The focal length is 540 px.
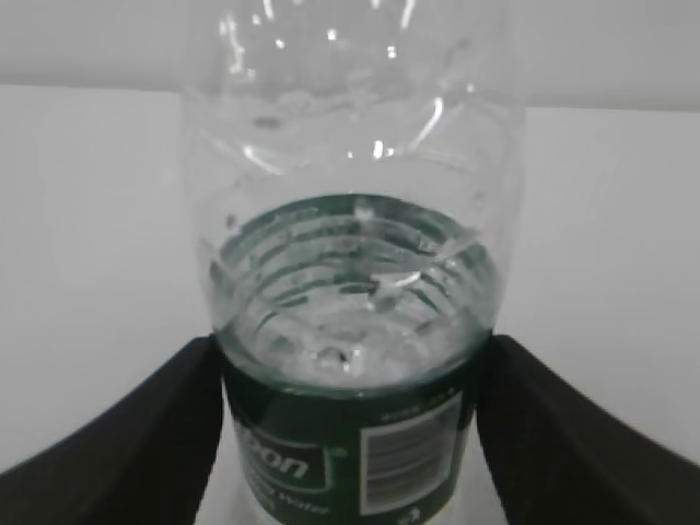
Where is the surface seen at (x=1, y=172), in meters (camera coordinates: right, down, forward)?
(-0.188, -0.038, 0.291)

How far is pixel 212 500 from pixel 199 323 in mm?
67

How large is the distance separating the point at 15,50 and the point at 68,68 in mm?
40

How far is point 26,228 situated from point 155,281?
0.262ft

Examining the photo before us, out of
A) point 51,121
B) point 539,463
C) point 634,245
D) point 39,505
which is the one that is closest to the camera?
point 39,505

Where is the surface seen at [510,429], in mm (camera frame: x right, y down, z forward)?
(29, 35, 100)

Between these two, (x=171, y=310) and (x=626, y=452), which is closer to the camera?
(x=626, y=452)

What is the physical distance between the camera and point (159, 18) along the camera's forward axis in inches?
14.83

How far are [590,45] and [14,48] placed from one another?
0.411m

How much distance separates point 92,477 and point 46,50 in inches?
16.70

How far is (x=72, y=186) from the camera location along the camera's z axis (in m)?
0.277

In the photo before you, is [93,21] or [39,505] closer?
[39,505]

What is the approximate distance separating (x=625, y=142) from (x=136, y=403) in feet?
0.954

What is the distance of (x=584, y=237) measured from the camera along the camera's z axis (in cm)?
23.4

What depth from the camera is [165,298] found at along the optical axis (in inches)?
8.34

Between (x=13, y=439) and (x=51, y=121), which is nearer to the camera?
(x=13, y=439)

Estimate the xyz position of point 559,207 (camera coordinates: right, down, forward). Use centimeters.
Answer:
(9.7, -1.7, 25.2)

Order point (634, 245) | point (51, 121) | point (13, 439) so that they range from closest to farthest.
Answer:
point (13, 439), point (634, 245), point (51, 121)

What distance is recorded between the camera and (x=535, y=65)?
0.362 metres

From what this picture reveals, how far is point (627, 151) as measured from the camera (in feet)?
0.950

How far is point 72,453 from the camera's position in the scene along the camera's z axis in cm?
7.5

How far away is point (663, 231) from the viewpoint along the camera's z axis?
23.6 cm

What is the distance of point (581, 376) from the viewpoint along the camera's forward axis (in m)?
0.177
